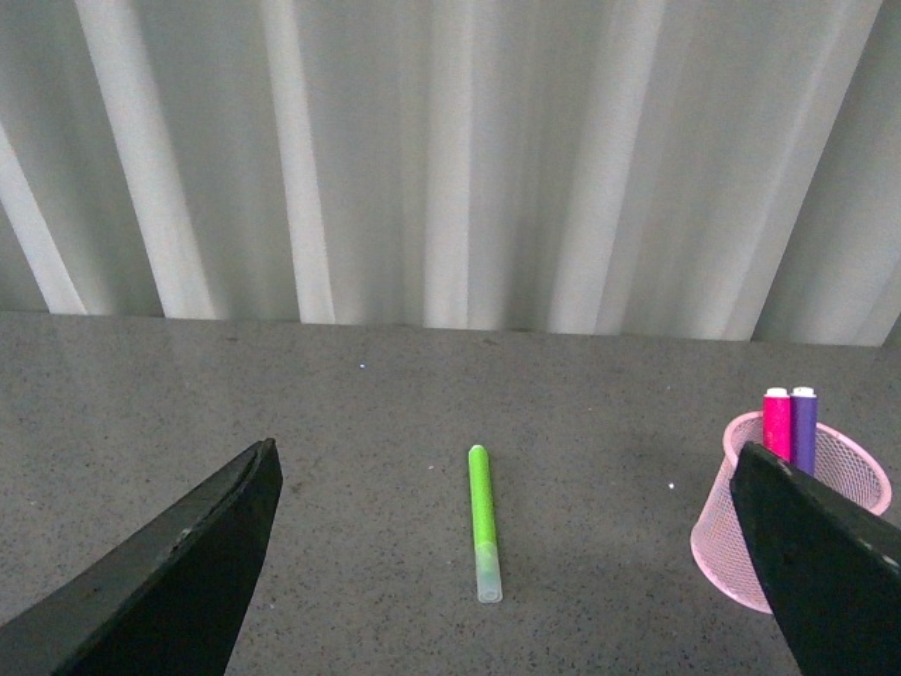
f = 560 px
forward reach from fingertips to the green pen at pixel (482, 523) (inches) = 8
